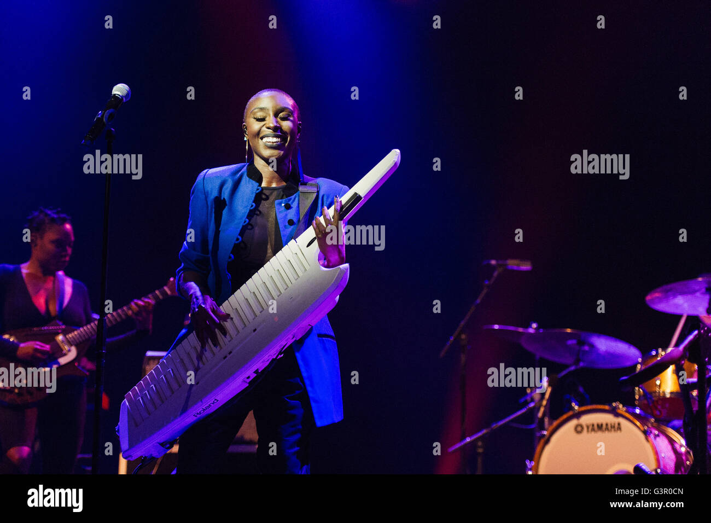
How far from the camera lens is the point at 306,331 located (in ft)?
8.84

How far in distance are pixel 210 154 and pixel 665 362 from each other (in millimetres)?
3415

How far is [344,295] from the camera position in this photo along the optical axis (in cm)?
510

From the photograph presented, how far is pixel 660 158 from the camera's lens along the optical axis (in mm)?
5188

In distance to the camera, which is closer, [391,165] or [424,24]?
[391,165]

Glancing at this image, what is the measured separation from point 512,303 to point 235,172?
319 cm

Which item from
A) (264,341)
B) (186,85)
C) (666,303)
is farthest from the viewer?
(186,85)

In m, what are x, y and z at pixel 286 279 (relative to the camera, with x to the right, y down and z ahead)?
(-0.28, 0.07, 2.67)

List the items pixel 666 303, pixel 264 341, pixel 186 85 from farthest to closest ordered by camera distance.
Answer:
1. pixel 186 85
2. pixel 666 303
3. pixel 264 341

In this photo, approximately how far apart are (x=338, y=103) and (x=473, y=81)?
105 centimetres

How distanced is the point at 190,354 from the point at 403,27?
322 centimetres

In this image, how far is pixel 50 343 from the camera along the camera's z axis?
15.3 feet

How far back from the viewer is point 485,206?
17.2 feet

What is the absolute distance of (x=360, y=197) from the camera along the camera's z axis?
265 cm

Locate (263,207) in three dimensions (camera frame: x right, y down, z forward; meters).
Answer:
(-0.41, -0.24, 2.93)

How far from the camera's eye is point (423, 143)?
16.4 feet

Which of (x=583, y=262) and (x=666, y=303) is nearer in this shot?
(x=666, y=303)

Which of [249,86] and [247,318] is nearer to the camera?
[247,318]

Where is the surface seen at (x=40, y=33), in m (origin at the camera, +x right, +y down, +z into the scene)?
(-2.42, -1.75, 5.04)

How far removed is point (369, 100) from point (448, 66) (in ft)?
2.15

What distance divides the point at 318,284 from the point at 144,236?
2890 mm

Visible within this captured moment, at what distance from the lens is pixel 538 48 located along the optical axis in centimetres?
502

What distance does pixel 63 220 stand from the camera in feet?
15.8
